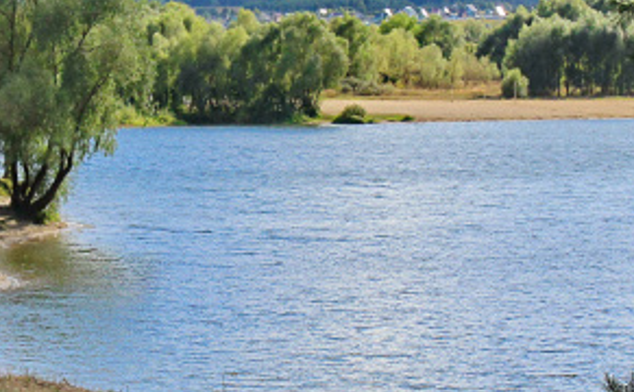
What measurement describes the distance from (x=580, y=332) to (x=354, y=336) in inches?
185

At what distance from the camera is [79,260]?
3529 cm

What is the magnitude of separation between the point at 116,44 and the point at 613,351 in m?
23.8

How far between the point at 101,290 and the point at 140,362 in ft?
27.8

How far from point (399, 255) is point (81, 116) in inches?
507

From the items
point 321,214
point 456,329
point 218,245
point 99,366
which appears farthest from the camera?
point 321,214

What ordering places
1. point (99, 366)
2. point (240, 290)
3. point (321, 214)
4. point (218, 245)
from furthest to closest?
point (321, 214) > point (218, 245) > point (240, 290) > point (99, 366)

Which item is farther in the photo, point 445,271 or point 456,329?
point 445,271

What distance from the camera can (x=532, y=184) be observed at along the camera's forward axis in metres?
59.5

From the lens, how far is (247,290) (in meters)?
30.1

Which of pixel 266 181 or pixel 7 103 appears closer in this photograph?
pixel 7 103

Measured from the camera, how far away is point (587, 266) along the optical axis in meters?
34.0

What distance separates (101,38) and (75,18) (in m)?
1.19

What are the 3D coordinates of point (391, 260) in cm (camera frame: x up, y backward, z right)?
(-189, -3541, 216)

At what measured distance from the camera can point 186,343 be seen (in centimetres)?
2382

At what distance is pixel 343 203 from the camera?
51.1 metres

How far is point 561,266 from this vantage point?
34036mm

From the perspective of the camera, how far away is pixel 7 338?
23.7m

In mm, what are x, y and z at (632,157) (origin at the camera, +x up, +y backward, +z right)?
(2448, -75630, 19628)

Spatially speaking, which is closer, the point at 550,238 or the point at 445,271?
the point at 445,271

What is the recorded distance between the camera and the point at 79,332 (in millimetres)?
24768

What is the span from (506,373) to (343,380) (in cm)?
297

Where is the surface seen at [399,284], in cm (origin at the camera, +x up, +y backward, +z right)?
(-228, -3125, 213)
